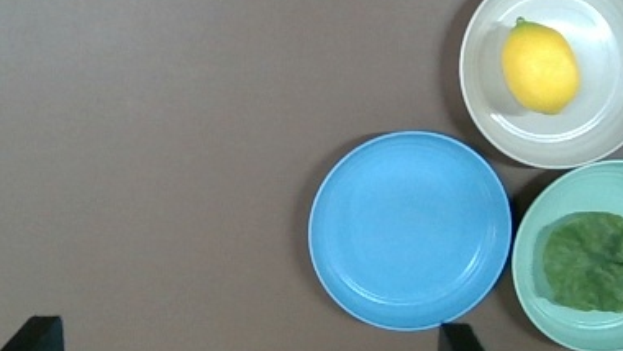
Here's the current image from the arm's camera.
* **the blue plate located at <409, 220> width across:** 199 millimeters
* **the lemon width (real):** 70 millimeters
